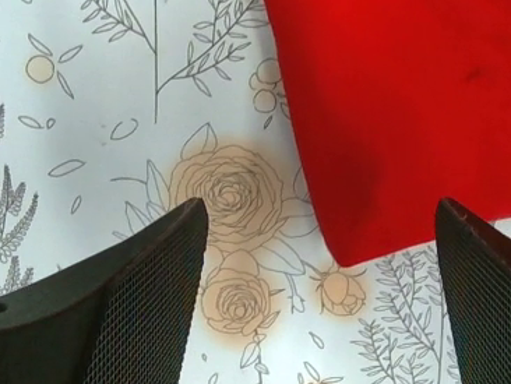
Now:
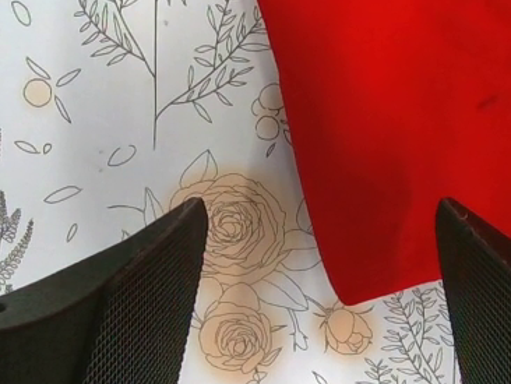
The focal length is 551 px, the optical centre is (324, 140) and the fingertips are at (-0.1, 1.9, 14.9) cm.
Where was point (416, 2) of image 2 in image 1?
out of view
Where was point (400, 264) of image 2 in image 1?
[391, 229]
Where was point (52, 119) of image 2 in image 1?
[55, 94]
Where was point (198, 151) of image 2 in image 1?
[199, 124]
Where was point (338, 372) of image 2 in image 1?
[333, 332]
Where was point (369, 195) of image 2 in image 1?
[363, 163]
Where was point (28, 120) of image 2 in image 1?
[31, 96]
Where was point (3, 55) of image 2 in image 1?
[5, 32]
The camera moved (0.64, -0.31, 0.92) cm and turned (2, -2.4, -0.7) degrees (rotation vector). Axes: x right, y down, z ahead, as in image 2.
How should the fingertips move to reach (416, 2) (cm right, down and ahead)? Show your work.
In image 1: out of view, so can't triangulate
Estimated depth ≈ 17.1 cm
Right of the camera = (x - centre x) * depth / focal length = (416 - 324) * 17.1 / 551 = 2.9 cm
Down from the camera = (y - centre y) * depth / focal length = (2 - 140) * 17.1 / 551 = -4.3 cm
From the fingertips = (right, down, depth) - fingertips = (2.9, -4.3, 17.1) - (-0.1, 1.9, 14.9) = (3.0, -6.2, 2.2) cm
Is that point where the fingertips would close? no
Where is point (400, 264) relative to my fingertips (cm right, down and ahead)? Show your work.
In image 1: (391, 229)
Lens distortion: small
Corrected for the turn = (391, 229) rotated by (-2, 2.4, 0.7) degrees = (414, 250)
Disparity in x = 414 - 400 = 14 px
Pixels from centre = 414 - 324 = 90 px
Depth = (focal length * move right - pixels from centre * move ahead) / disparity = (551 * 0.64 - 90 * 0.92) / 14 = (352.64 - 82.8) / 14 = 269.84 / 14 = 19.3 cm
Right of the camera = (x - centre x) * depth / focal length = (400 - 324) * 19.3 / 551 = 2.7 cm
Down from the camera = (y - centre y) * depth / focal length = (264 - 140) * 19.3 / 551 = 4.3 cm
From the fingertips = (right, down, depth) - fingertips = (2.7, 4.3, 19.3) - (-0.1, 1.9, 14.9) = (2.8, 2.4, 4.4) cm
Is that point where the fingertips would close? no
